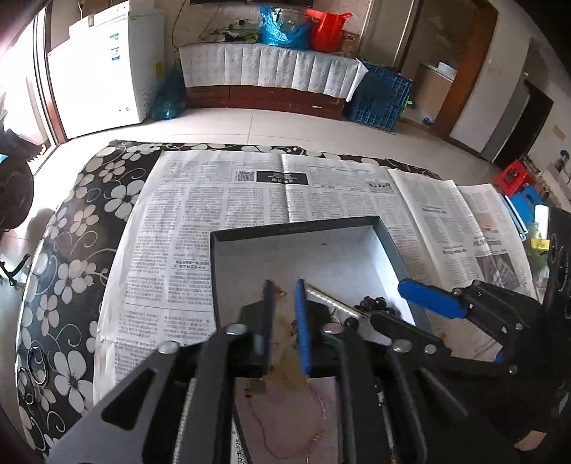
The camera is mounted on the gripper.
Q1. Find the real distance, not the image one, between the point at (x=218, y=176) and the point at (x=176, y=143). Round it.
A1. 0.13 meters.

Q2. Let me know the depth of the grey box at (x=296, y=225). Round it.
A2. 0.20 meters.

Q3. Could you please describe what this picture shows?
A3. A black gripper is positioned over a dark-rimmed tray holding small items, which rests on newspaper spread over a floral-patterned surface in a room.

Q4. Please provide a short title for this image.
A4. Gripper Above a Tray of Small Items

Q5. Judging from the image, how far is the point at (x=454, y=146) from the grey box at (x=296, y=225)? Round it.
A5. 2.86 meters.

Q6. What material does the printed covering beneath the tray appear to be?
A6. It appears to be made of newspaper.

Q7. So how far away from us is the point at (x=242, y=66) in this picture? Round it.
A7. 1.08 meters.

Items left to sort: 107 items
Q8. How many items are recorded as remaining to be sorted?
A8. 107 items

